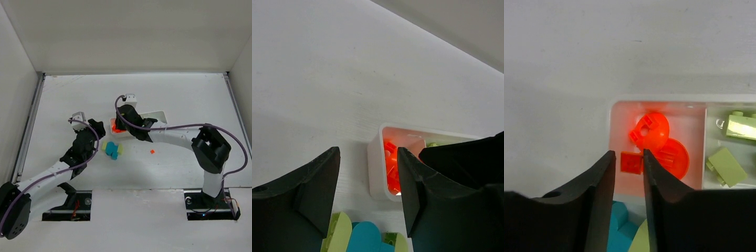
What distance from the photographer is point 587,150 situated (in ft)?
0.90

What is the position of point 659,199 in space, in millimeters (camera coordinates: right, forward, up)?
(9, 63, -22)

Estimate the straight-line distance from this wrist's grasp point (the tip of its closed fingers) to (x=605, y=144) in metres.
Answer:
0.12

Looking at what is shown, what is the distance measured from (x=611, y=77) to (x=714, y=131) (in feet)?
0.47

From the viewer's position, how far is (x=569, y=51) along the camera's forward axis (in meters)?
0.29

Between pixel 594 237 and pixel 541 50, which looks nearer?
pixel 594 237

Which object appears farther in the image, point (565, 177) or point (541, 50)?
point (541, 50)

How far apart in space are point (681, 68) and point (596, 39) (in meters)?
0.12

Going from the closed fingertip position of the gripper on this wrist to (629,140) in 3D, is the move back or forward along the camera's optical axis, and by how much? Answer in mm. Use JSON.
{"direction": "forward", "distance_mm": 85}

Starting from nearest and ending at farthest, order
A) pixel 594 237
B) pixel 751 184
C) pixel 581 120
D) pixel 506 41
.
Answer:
1. pixel 594 237
2. pixel 751 184
3. pixel 581 120
4. pixel 506 41

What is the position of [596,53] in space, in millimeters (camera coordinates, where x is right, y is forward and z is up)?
(-44, 279, 97)

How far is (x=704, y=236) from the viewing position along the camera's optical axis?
30 mm

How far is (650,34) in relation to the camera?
25.6 centimetres

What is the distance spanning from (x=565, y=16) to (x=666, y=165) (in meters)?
0.26

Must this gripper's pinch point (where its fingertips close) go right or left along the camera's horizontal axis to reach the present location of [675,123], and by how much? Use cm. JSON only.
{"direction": "right", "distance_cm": 5.1}

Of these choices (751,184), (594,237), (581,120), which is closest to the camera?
(594,237)

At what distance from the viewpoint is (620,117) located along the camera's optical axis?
0.694 feet

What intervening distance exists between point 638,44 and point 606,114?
0.10 meters

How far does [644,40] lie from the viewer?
0.26 metres

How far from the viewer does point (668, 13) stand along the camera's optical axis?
0.818 ft

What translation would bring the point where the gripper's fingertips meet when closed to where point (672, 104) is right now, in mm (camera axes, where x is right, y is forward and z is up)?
(39, 38, 40)

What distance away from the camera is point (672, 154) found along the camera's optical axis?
0.21 m

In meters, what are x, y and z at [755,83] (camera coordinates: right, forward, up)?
(0.131, 0.211, 0.045)

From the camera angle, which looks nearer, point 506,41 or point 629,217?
point 629,217

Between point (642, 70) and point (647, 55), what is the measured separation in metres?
0.02

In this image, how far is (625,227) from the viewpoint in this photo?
0.23 meters

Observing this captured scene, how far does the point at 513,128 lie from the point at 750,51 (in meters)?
0.33
